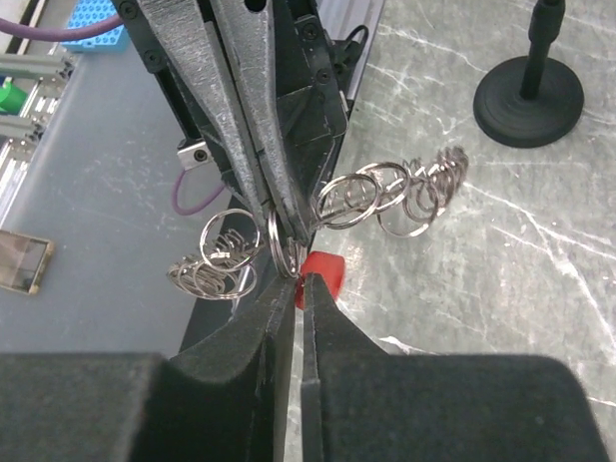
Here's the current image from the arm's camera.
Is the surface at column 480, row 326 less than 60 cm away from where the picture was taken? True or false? true
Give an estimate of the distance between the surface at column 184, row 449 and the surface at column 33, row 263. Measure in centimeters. 68.6 cm
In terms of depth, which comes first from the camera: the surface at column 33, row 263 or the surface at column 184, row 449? the surface at column 184, row 449
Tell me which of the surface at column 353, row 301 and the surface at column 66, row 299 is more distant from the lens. the surface at column 66, row 299
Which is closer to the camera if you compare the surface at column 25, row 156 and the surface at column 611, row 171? the surface at column 611, row 171
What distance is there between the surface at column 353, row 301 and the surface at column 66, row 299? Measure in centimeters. 39.6 cm
